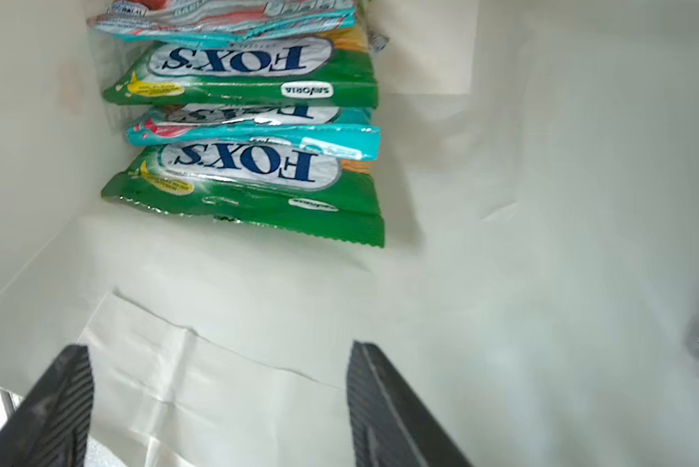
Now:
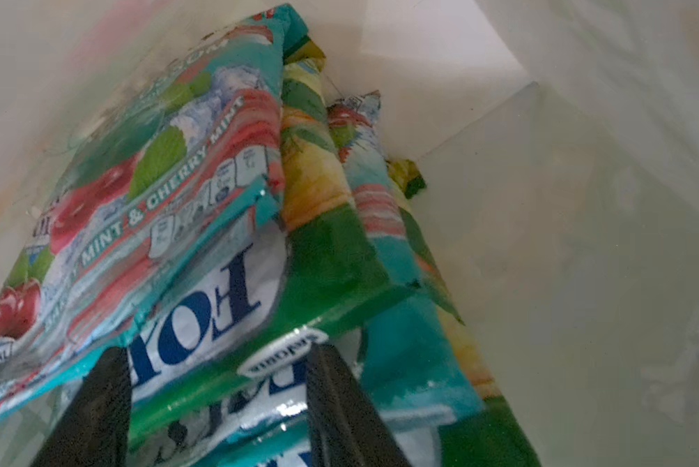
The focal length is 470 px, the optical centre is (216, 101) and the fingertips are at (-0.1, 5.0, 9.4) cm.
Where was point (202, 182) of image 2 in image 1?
out of view
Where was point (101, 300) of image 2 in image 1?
[227, 16]
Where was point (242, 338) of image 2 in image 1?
[289, 75]
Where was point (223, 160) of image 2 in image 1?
out of view
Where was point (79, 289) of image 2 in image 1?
[212, 5]
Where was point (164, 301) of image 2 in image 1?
[266, 33]
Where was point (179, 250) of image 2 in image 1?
[286, 17]
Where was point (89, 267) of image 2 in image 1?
out of view
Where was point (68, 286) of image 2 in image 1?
[202, 1]
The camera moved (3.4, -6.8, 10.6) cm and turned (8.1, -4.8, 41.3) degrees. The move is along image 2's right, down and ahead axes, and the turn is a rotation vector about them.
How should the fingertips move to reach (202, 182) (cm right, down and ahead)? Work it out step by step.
Match in image 1: out of view, so can't triangulate
Estimated depth: about 12.9 cm
Right of the camera = (x - centre x) * depth / focal length = (202 - 216) * 12.9 / 470 = -0.4 cm
Down from the camera = (y - centre y) * depth / focal length = (182 - 101) * 12.9 / 470 = 2.2 cm
Offset = (right, down, depth) - fingertips = (-0.4, 2.2, 12.9) - (-0.1, 5.0, 9.4) = (-0.3, -2.8, 3.5) cm
Between the fingers? no
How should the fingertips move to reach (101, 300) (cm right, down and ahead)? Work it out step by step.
Match in image 1: (227, 16)
Lens distortion: small, but non-square pixels can throw off triangulation
Estimated depth: about 13.1 cm
Right of the camera: about -3.2 cm
Down from the camera: about 5.1 cm
Offset = (right, down, depth) - fingertips = (-3.2, 5.1, 13.1) - (-0.1, 5.0, 9.4) = (-3.1, 0.1, 3.7) cm
Between the fingers? no
